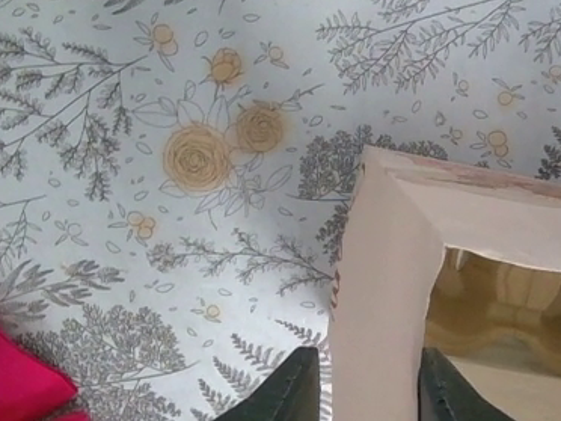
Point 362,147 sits 390 mm from the camera.
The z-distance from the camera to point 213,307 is 410 mm.
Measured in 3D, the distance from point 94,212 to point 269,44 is 143 mm.
